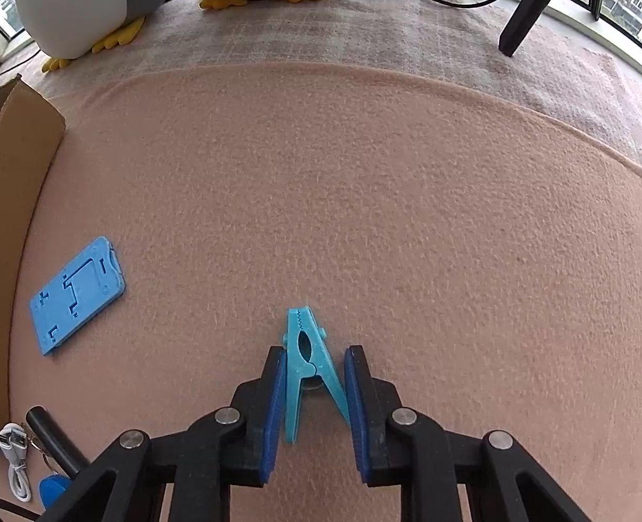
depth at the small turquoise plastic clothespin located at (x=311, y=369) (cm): 11.6
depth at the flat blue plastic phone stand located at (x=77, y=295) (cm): 13.5
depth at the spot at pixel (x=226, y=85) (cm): 16.6
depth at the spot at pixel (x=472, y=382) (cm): 12.1
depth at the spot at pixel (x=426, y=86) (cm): 15.8
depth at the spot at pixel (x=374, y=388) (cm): 9.3
